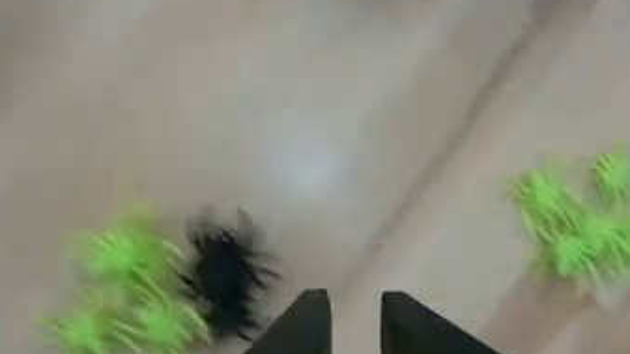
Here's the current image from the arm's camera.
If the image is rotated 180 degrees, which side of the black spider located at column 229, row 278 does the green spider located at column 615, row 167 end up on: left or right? left
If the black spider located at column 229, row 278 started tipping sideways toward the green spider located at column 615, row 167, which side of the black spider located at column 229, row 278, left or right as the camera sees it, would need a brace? right
